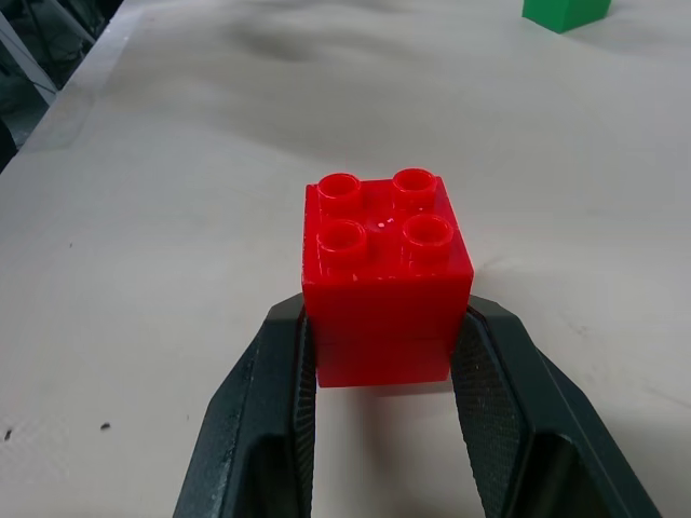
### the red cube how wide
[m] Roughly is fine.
0.03

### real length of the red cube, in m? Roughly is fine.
0.05

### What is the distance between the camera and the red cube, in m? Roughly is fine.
0.08

